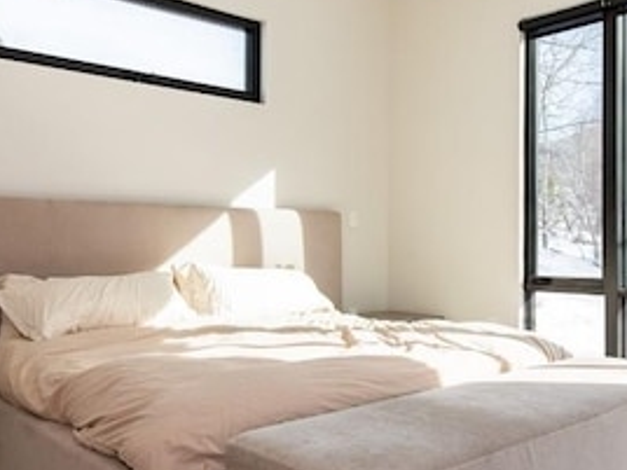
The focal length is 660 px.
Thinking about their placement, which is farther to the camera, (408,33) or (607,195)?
(408,33)

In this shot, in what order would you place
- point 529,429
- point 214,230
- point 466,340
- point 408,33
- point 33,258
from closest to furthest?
point 529,429
point 466,340
point 33,258
point 214,230
point 408,33

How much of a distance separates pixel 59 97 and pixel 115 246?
855 mm

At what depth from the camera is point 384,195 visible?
17.2 feet

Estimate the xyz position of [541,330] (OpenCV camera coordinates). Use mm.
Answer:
(1520, 637, 4252)

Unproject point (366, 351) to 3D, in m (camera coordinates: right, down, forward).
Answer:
(0.21, 0.46, 2.55)

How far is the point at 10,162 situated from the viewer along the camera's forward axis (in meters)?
3.46

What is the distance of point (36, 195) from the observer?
354cm

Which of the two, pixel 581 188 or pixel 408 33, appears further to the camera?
pixel 408 33

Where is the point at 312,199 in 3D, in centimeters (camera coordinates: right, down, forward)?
(1, -25, 475)

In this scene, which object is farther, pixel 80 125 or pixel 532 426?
pixel 80 125

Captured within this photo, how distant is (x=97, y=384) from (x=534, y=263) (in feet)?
10.1

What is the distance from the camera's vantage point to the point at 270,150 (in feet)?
14.8

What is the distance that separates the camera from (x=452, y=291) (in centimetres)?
470

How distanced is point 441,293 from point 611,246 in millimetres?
1332

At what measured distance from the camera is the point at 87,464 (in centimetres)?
197

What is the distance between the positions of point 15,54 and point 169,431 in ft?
8.36

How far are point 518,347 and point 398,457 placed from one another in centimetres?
141

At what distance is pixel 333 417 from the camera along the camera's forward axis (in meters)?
1.85

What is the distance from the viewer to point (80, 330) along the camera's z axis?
9.94 feet

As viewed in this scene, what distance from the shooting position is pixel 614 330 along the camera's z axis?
3805 mm

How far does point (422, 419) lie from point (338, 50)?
3.63m

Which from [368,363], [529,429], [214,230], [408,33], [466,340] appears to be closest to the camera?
[529,429]
